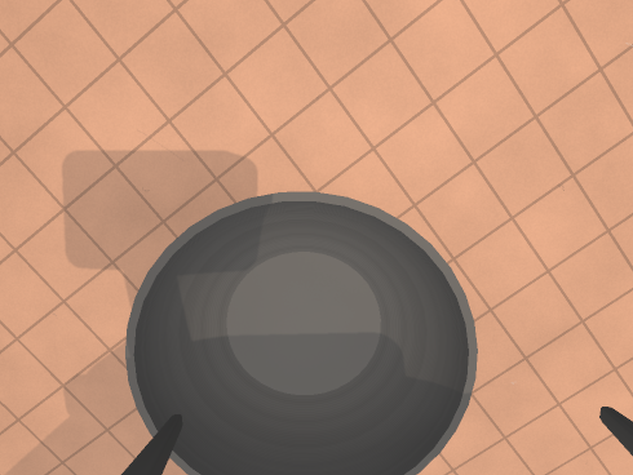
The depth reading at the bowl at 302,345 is 7.4 inches.
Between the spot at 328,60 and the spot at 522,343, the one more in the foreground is the spot at 328,60.
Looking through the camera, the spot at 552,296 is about 7.4 inches away.
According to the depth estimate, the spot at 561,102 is 6.7 inches from the camera.
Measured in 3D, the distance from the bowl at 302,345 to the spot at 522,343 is 3.7 inches.
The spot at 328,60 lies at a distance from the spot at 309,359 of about 4.7 inches.
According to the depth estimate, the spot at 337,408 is 7.5 inches from the camera.
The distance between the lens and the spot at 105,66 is 6.6 inches.
